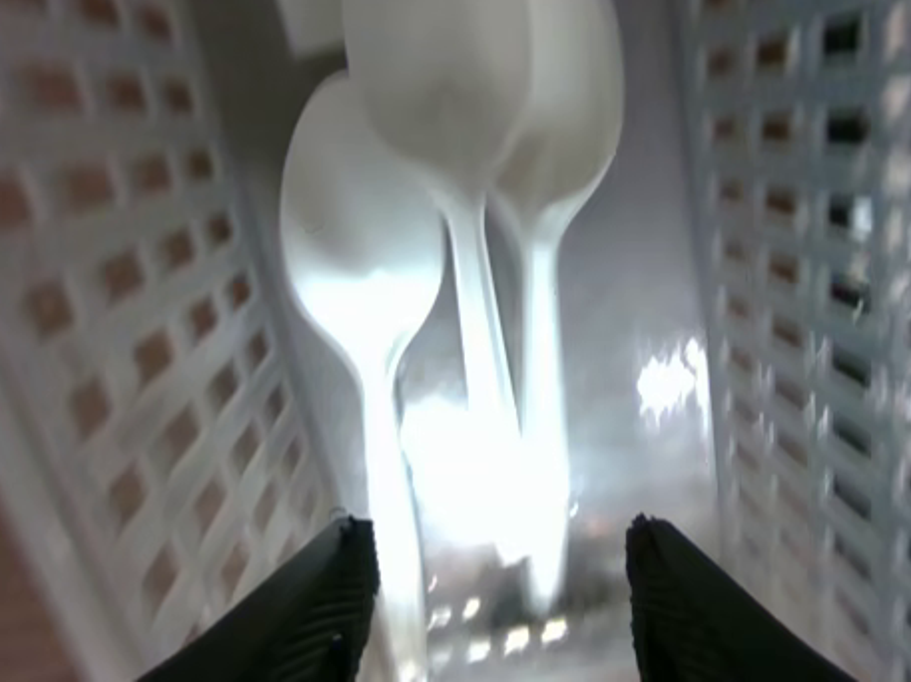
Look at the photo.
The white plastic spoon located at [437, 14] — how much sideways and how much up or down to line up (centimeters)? Move 1.1 centimeters to the left and 7.1 centimeters up.
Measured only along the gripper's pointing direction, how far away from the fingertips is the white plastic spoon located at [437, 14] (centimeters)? It's 7.6 centimeters.
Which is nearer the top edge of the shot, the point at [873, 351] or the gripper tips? The point at [873, 351] is closer to the top edge than the gripper tips.
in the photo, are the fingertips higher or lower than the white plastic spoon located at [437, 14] The fingertips are lower in the photo.
